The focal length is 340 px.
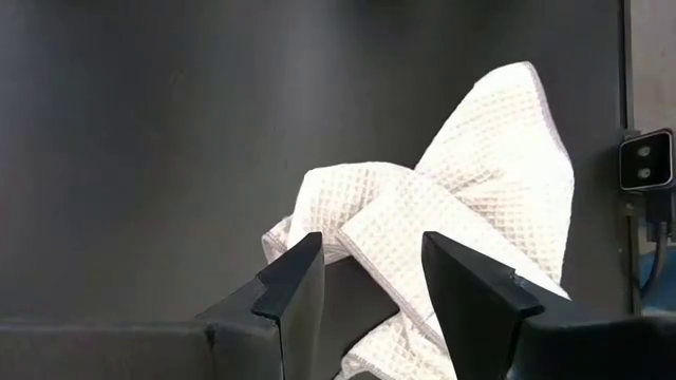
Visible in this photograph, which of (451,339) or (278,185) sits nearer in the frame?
(451,339)

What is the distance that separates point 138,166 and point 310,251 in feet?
0.89

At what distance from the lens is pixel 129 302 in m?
0.28

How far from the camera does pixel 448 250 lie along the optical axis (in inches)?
3.49

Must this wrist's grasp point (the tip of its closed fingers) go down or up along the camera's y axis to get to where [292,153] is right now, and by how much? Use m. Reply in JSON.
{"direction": "up", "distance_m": 0.054}

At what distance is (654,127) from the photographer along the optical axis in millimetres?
307

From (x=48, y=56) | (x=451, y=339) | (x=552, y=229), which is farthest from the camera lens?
(x=48, y=56)

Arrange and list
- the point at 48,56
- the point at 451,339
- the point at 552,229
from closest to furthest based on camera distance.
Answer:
1. the point at 451,339
2. the point at 552,229
3. the point at 48,56

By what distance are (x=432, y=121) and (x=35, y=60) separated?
1.201 ft

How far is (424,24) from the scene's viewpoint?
1.046 ft

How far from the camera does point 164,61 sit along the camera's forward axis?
311 millimetres

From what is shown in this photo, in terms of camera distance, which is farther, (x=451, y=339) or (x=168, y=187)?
(x=168, y=187)

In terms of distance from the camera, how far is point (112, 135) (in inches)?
11.82

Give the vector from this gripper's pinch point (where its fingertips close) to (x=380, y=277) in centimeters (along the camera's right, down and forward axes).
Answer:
(2.0, 4.3, 14.6)

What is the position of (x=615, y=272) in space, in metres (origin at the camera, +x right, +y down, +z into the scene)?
(0.231, 0.067, 0.285)

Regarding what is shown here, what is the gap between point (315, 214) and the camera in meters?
0.26

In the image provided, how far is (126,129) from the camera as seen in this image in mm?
301

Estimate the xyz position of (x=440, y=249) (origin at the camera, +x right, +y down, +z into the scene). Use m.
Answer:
(0.026, 0.015, 0.090)

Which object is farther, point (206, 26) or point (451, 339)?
point (206, 26)

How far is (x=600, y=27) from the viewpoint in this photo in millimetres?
320

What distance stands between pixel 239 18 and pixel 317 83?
0.10 metres

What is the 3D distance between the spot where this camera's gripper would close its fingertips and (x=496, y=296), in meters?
0.05

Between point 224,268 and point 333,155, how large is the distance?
0.13 m

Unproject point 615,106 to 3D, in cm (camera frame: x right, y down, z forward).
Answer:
(25.1, -8.0, 30.9)

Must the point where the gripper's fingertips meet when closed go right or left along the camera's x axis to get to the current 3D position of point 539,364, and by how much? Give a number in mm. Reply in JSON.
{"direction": "right", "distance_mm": 22}

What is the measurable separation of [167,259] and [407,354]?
209 mm

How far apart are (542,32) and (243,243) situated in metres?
0.34
